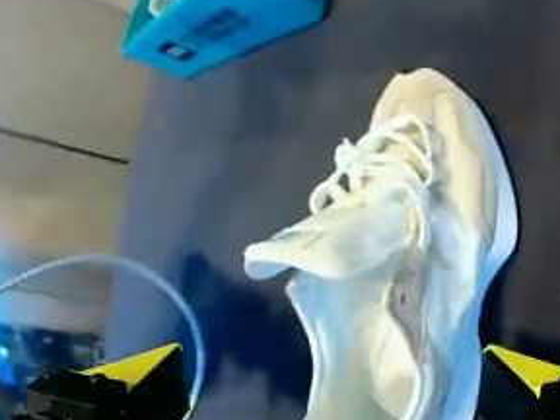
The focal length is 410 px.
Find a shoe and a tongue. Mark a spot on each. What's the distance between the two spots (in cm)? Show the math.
Shoe: pixel (399, 249), depth ≈ 20.6 cm
Tongue: pixel (339, 242), depth ≈ 18.7 cm
Offset in the image plane ≈ 3.1 cm
Depth offset = 20.6 - 18.7 = 1.9 cm
Straight-line distance = √(offset in the image plane² + depth offset²) = √(3.1² + 1.9²) = 3.6 cm
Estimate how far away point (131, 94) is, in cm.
166.4
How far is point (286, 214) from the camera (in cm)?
44.0
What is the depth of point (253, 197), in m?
0.488
